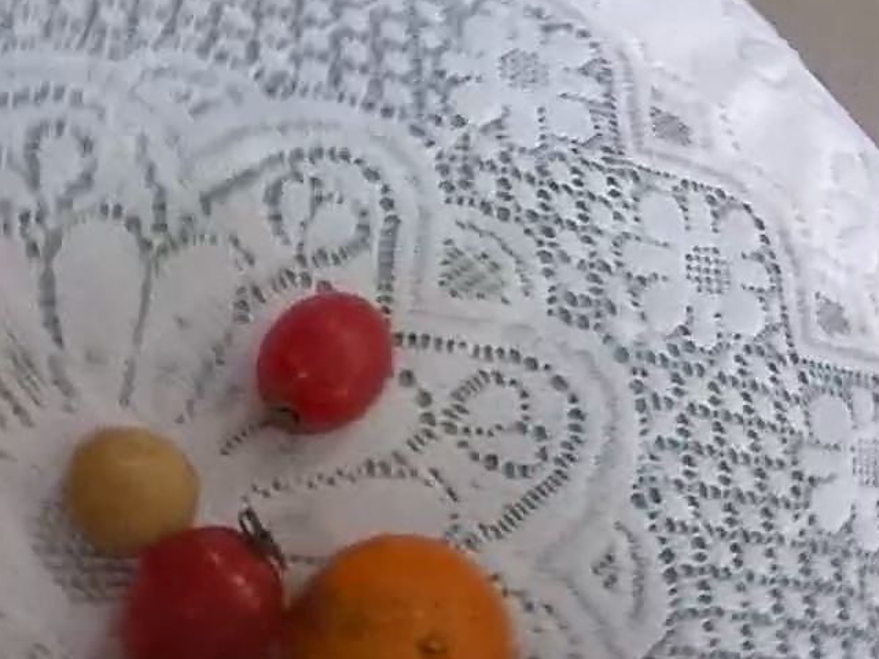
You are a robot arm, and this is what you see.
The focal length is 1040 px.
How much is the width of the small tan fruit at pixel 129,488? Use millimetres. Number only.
26
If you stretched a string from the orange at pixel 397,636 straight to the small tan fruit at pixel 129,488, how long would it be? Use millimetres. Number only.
59
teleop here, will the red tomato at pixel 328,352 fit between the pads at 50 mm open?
yes
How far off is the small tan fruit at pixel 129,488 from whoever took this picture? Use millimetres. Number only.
200
